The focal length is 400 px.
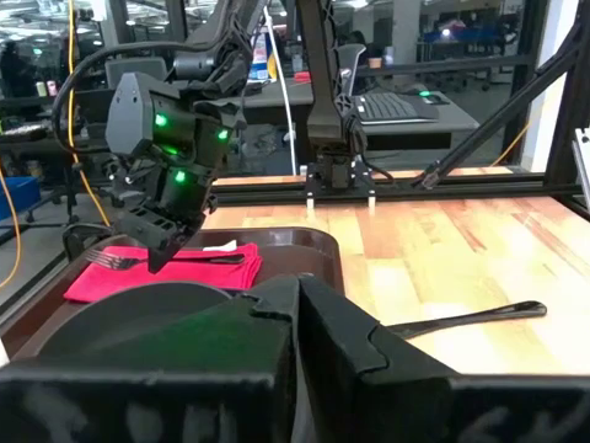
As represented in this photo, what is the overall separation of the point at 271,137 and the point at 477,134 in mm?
551

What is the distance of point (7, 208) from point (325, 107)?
3.382 m

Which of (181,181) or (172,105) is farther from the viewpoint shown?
(181,181)

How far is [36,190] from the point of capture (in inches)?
127.26

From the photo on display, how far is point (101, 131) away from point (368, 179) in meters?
1.673

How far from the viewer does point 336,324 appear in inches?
3.01

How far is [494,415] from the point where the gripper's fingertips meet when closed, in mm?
75

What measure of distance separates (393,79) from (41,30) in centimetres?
309.0

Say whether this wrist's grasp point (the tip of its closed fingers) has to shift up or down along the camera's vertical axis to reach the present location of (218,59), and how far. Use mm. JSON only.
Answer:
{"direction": "up", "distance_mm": 186}

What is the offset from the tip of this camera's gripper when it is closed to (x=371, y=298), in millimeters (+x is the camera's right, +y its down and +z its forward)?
(85, 66, 347)

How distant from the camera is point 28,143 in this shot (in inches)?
78.72

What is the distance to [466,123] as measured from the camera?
3.204 ft

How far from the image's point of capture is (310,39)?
594 mm

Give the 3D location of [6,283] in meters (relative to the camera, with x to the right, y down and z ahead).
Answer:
(-1.746, 0.376, 2.245)

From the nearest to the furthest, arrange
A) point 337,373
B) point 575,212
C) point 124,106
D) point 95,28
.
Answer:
1. point 337,373
2. point 124,106
3. point 575,212
4. point 95,28

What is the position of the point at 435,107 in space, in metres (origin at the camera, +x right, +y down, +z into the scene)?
(0.388, -0.317, 1.145)

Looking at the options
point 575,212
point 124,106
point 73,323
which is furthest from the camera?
point 575,212

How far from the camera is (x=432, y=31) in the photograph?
11.362ft

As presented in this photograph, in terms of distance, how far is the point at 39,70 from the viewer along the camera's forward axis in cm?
333.7

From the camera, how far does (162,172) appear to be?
1.404ft

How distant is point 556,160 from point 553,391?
769 millimetres

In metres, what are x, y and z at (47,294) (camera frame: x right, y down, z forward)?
(-0.295, 0.087, 0.446)

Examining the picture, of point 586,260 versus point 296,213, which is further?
point 296,213

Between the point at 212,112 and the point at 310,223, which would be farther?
the point at 310,223

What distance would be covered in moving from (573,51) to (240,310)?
0.735m

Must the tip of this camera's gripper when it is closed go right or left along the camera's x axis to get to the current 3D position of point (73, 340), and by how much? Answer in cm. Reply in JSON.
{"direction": "left", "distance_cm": 17.2}

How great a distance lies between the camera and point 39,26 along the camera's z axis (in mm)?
3230
